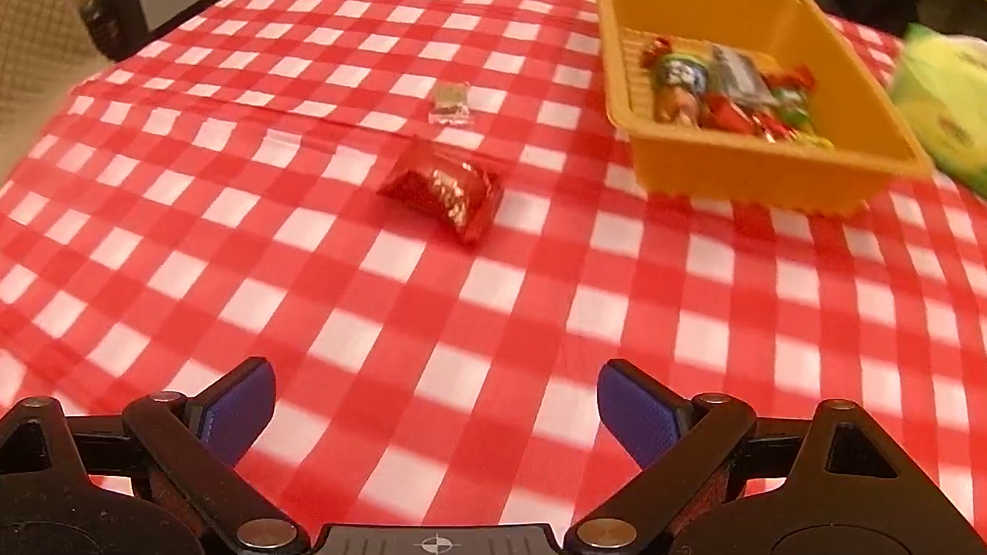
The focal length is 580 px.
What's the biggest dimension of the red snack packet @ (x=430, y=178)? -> 0.061 m
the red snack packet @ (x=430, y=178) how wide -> 0.038 m
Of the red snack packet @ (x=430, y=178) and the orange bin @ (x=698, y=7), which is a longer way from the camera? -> the orange bin
